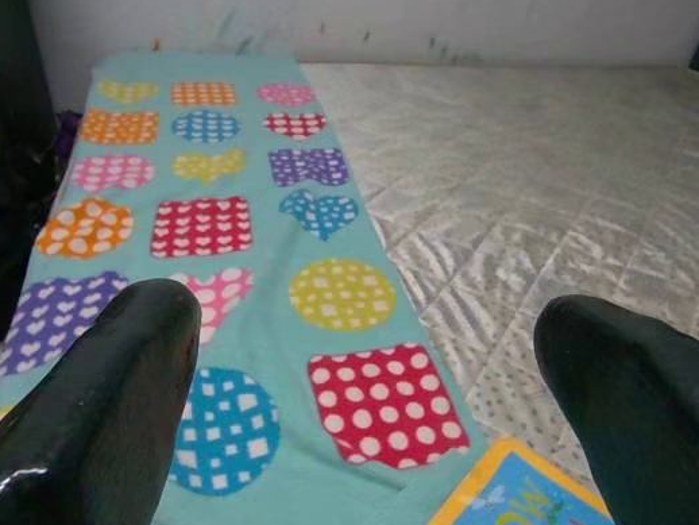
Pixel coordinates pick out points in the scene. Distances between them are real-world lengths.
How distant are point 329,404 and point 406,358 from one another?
0.113 m

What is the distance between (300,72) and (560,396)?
1.395 meters

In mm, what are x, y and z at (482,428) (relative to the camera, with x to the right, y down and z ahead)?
(136, 170, 557)

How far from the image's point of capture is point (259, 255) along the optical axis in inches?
29.23

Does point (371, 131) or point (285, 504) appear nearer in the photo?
point (285, 504)

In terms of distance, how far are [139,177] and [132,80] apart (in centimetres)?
44.6

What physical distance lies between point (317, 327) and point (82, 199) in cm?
42.8

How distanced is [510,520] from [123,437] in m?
0.474

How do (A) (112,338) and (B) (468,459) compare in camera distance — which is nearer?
(A) (112,338)

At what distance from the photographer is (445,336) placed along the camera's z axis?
2.175 feet

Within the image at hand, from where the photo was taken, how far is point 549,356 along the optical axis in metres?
0.100

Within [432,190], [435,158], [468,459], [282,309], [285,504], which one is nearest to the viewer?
[285,504]

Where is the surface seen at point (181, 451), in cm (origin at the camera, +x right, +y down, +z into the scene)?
(-15.3, 17.2, 48.9)

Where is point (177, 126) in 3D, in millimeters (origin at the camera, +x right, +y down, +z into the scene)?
(-333, -263, 1049)

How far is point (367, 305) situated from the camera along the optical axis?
686mm

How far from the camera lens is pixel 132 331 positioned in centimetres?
7.7

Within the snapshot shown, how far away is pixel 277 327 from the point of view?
24.99 inches

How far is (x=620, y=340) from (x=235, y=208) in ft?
2.595

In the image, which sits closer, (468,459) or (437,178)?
(468,459)

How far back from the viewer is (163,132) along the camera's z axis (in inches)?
40.21

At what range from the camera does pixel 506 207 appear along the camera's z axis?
3.071 feet

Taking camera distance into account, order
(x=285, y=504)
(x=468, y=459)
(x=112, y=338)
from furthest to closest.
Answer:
(x=468, y=459) > (x=285, y=504) > (x=112, y=338)

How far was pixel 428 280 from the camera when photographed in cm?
75.1
